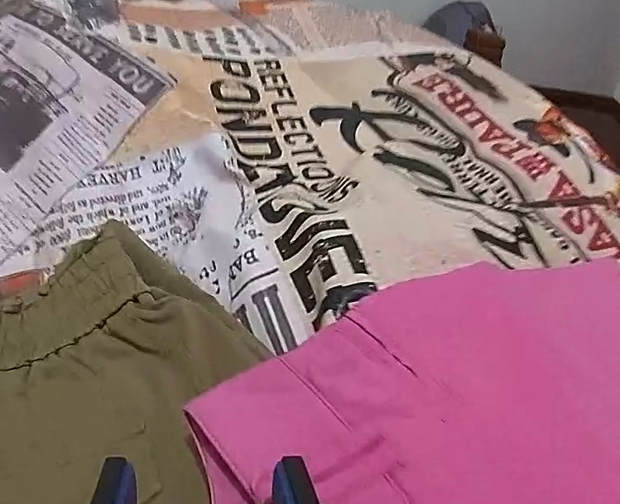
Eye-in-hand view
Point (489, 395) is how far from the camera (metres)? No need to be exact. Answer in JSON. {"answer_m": 0.19}
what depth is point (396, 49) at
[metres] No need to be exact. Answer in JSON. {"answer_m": 0.48}
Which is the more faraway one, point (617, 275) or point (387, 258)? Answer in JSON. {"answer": "point (617, 275)"}
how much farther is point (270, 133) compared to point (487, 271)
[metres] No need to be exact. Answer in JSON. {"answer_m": 0.15}
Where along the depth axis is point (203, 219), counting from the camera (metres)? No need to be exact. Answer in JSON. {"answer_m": 0.32}
